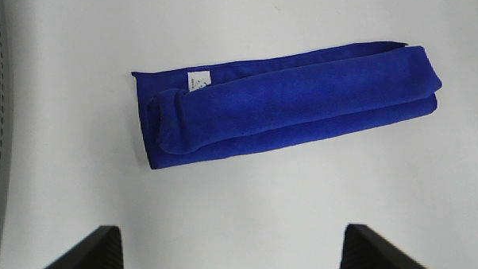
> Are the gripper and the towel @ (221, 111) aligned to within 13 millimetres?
no
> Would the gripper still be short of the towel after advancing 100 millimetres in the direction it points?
yes
